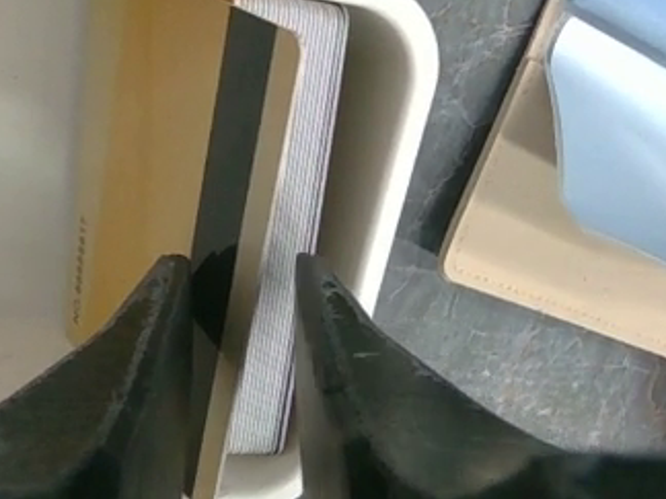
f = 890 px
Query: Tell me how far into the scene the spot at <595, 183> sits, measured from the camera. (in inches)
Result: It's about 9 inches away.
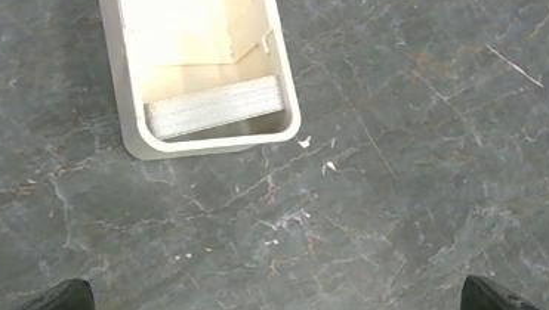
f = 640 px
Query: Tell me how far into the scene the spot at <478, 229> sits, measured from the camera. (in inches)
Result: It's about 20 inches away.
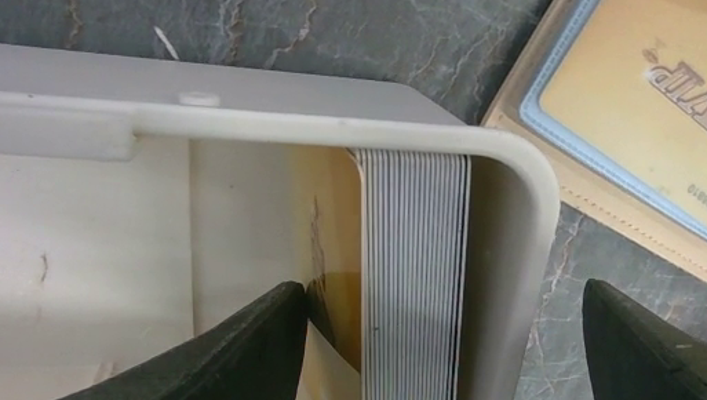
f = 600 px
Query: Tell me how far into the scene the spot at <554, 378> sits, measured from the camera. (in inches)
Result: It's about 8 inches away.
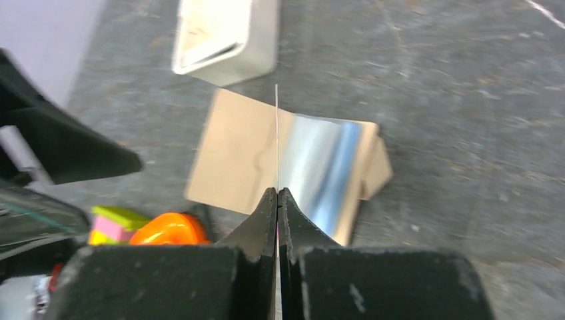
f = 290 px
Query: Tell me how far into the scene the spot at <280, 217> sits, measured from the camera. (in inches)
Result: It's about 4 inches away.
